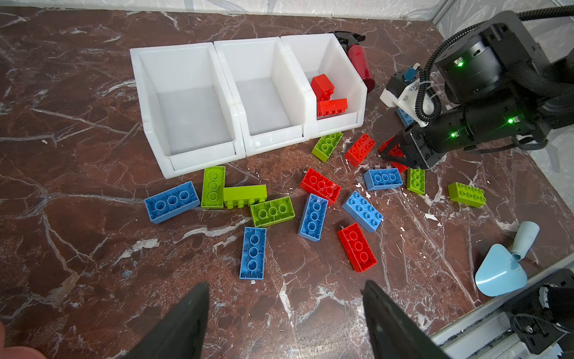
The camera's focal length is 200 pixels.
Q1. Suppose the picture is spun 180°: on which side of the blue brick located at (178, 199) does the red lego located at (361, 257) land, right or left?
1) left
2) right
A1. 1)

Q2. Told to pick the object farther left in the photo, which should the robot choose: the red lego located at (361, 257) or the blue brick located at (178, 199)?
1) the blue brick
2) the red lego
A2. 1)

